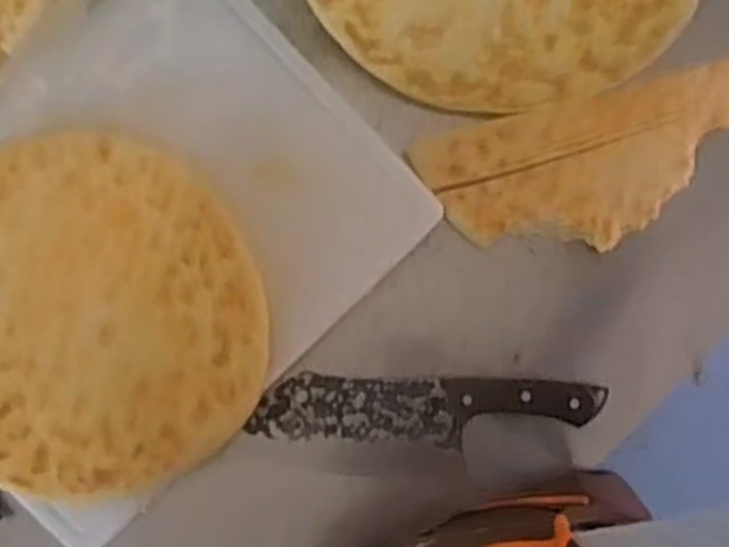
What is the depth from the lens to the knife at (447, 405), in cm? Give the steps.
Edge pixels: (258, 407), (596, 416)
True span across the view ≈ 26.2 cm
Span in the image = √((596 − 258)² + (416 − 407)²) = 338 px
Focal length ≈ 920 px
Depth = focal length × true span / span in the image = 920 × 26.2 / 338 = 71.3 cm
